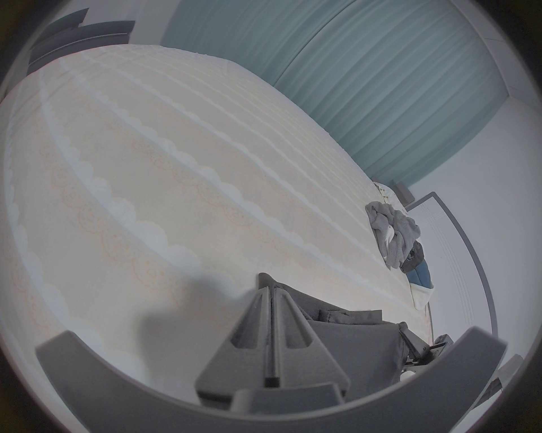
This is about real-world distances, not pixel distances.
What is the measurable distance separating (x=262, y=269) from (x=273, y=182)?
11.5cm

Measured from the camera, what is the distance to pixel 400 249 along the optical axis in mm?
300

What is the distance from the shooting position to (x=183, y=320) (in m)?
0.068

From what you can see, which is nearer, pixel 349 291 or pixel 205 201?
pixel 205 201

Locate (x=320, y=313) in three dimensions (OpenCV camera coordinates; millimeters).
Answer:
(48, 92, 119)

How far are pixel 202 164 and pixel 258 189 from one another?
66 mm

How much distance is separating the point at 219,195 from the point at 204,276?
7.3 cm

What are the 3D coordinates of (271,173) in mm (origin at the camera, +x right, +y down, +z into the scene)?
(2, -59, 197)

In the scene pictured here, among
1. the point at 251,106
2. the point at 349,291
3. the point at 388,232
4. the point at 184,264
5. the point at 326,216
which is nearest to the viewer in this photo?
the point at 184,264

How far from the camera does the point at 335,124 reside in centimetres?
112.9

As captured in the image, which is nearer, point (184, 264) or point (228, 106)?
point (184, 264)

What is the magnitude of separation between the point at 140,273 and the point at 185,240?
37mm

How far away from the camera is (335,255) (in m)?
0.191

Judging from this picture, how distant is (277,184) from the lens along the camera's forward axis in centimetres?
19.2

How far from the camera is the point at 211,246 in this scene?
4.07 inches

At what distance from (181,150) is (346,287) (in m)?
0.255

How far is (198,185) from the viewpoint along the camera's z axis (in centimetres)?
12.1

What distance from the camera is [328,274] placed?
0.163m

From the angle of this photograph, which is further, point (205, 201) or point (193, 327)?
point (205, 201)

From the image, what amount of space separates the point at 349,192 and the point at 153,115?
462mm

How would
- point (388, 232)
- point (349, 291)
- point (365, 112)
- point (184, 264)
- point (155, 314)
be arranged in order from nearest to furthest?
point (155, 314) < point (184, 264) < point (349, 291) < point (388, 232) < point (365, 112)

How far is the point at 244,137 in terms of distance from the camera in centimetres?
20.9

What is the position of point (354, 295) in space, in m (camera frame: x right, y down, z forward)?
(0.118, 0.110, 0.172)
